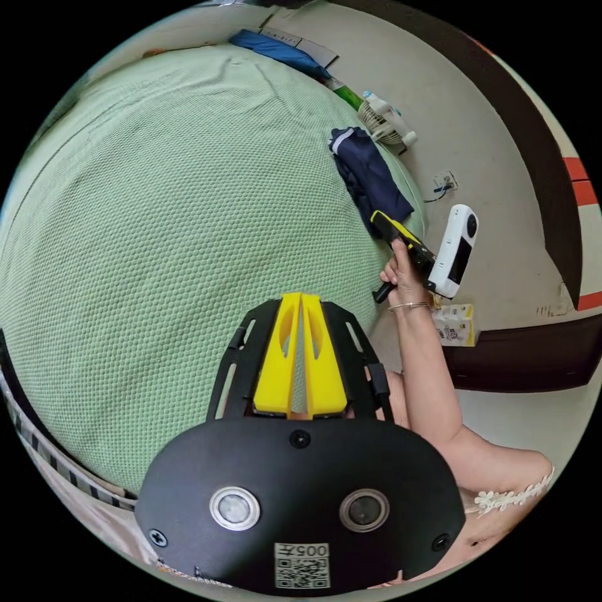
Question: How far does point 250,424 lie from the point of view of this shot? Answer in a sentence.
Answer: I'd estimate 4.9 cm.

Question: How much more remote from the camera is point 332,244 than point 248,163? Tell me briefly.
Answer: Roughly 8.9 cm.

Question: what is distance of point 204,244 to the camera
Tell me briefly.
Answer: 19.7 cm or so.

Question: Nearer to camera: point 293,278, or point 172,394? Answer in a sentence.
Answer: Point 172,394 is closest.

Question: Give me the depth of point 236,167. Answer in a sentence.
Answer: I'd estimate 21.3 cm.

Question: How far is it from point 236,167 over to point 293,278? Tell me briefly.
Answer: Estimated: 20.1 cm.

